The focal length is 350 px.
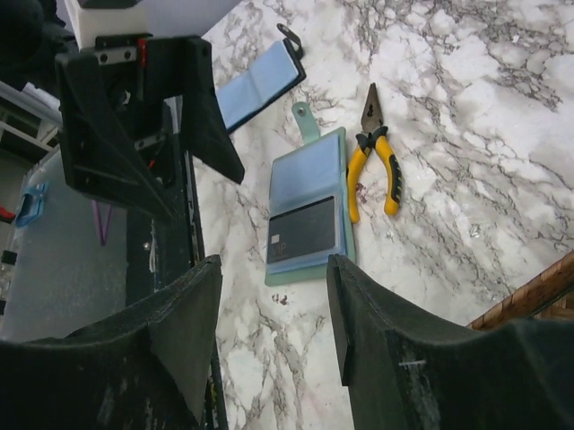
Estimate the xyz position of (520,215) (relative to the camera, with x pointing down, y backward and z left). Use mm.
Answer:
(-2, -264, -175)

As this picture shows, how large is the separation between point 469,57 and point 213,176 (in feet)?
1.103

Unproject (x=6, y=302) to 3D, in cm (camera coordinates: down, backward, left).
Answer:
(17.4, -71.3, 58.1)

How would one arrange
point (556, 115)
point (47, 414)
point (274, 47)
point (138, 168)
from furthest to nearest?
point (274, 47)
point (556, 115)
point (138, 168)
point (47, 414)

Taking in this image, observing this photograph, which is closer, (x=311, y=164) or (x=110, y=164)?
(x=110, y=164)

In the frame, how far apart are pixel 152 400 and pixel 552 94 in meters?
0.352

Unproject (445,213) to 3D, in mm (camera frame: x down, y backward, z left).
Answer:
(-3, -296, -131)

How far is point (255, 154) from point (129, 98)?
201 mm

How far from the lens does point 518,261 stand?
25.3 centimetres

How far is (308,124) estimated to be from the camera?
1.344 feet

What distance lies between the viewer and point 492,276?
0.258 meters

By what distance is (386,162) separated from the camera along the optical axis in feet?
1.088

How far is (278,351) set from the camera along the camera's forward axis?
0.332m

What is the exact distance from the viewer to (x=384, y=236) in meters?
0.318

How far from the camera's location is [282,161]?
0.415 meters

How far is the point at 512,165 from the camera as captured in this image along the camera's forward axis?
281 millimetres

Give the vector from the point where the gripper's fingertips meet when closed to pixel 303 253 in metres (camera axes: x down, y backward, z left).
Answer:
(0.015, -0.188, -0.019)

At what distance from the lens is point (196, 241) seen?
462mm

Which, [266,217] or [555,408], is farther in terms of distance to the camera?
[266,217]

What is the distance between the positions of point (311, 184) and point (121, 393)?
1.041 feet

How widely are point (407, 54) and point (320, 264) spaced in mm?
254

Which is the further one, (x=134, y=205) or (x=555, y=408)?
(x=134, y=205)

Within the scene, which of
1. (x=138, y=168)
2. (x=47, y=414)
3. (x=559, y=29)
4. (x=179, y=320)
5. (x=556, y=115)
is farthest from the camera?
(x=559, y=29)

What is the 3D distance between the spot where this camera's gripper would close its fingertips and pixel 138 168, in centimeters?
14.4

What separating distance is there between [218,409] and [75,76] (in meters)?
0.312

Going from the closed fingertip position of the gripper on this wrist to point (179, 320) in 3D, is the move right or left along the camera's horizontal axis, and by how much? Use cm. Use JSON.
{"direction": "left", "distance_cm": 2.3}

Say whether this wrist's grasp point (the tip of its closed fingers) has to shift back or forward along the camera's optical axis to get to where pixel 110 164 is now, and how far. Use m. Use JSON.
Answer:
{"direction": "forward", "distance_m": 0.100}
